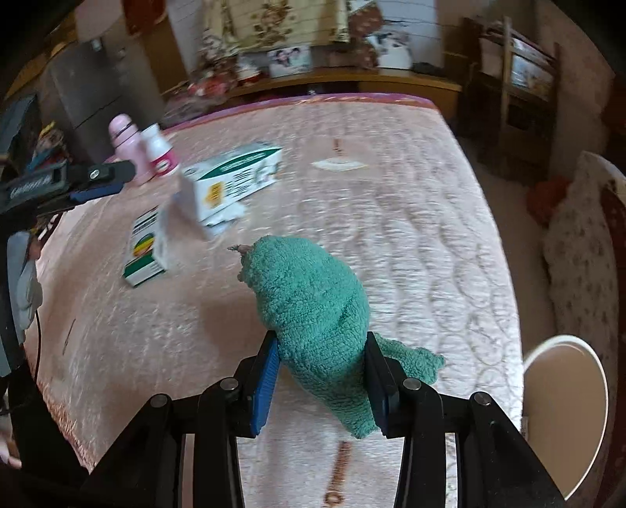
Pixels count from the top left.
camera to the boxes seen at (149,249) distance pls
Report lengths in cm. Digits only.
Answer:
20.7
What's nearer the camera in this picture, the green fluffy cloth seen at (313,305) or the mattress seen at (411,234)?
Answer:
green fluffy cloth
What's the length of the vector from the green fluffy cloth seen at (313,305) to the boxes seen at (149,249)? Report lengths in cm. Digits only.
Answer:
20.3
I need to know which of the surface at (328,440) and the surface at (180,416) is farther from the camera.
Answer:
surface at (328,440)
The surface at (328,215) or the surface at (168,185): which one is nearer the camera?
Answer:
surface at (328,215)
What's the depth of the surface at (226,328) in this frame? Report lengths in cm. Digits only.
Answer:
17.8
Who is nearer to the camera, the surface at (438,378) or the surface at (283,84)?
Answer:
surface at (438,378)
